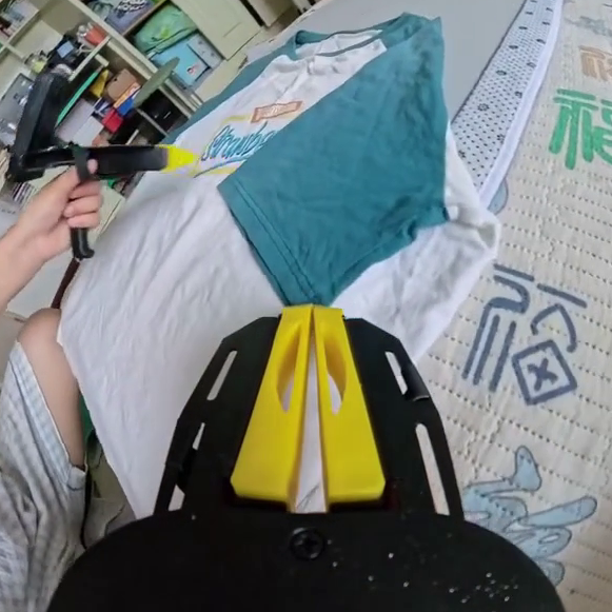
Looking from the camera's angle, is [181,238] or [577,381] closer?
[577,381]

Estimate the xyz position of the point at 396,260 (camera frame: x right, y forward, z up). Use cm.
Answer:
(5.9, 18.8, 3.0)

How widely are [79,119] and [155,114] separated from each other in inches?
25.31

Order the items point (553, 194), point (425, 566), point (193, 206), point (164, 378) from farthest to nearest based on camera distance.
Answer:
point (193, 206)
point (164, 378)
point (553, 194)
point (425, 566)

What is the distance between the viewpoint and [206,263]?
0.275 metres

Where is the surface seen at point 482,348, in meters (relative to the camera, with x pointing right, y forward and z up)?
(0.100, 0.150, -0.023)

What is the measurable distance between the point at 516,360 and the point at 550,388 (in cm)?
2.5

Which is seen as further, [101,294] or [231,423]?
[101,294]

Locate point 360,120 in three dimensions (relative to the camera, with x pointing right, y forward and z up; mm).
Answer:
(49, 245, 172)

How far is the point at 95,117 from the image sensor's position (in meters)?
1.647

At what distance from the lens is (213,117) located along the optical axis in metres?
0.443

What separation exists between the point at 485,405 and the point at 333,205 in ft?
0.568

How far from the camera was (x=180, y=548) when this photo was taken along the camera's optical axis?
1.62 inches

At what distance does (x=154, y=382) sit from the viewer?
25.4 cm

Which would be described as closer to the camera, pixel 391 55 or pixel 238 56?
pixel 391 55

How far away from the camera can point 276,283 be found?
0.225 metres

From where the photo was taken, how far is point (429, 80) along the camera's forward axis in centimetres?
20.9

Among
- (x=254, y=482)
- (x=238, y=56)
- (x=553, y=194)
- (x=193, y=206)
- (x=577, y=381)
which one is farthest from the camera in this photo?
(x=238, y=56)

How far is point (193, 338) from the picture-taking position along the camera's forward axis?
0.812 ft

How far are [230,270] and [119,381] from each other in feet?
0.602

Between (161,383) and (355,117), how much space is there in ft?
1.006

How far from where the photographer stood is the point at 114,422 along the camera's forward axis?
27.3 centimetres
